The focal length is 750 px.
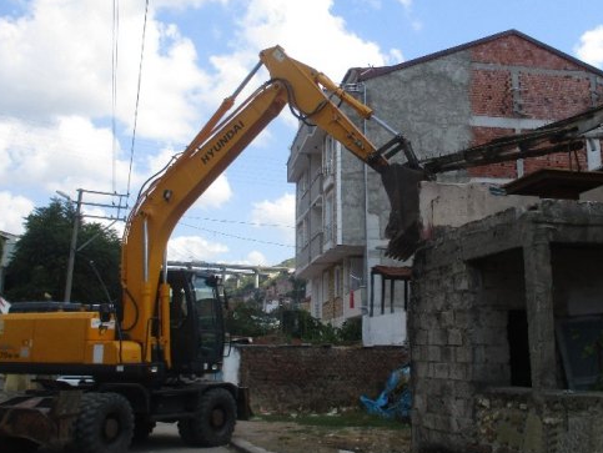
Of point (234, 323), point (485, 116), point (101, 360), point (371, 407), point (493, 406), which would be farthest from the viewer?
point (234, 323)

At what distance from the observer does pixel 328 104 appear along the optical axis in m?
11.8

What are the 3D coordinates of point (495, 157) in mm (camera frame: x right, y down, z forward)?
(3027, -1074, 11634)

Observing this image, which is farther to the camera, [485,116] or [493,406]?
[485,116]

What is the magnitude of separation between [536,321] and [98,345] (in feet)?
22.7

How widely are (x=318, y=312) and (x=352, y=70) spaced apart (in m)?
13.4

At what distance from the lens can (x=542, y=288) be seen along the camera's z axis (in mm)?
7473

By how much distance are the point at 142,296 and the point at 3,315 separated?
2.52 m

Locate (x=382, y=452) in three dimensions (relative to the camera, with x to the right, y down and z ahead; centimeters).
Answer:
(128, 355, 1196)

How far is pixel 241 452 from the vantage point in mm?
12317

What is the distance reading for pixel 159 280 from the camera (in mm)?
12469

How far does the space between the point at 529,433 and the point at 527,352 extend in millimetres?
2247

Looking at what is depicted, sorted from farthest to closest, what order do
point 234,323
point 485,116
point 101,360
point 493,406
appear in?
1. point 234,323
2. point 485,116
3. point 101,360
4. point 493,406

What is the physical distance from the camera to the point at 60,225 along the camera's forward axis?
39873 millimetres

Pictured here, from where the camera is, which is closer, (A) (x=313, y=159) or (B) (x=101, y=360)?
(B) (x=101, y=360)

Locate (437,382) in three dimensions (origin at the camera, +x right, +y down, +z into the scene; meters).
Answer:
(1.69, 1.94, 9.38)

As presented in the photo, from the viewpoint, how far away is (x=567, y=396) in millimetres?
6887

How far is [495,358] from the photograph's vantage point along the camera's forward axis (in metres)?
8.63

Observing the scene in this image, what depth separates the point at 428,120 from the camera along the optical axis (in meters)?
27.5

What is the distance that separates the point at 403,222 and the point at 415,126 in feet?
58.5

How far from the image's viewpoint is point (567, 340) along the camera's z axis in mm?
9057

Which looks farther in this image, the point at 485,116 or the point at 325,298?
the point at 325,298

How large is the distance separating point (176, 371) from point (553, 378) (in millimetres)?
7269
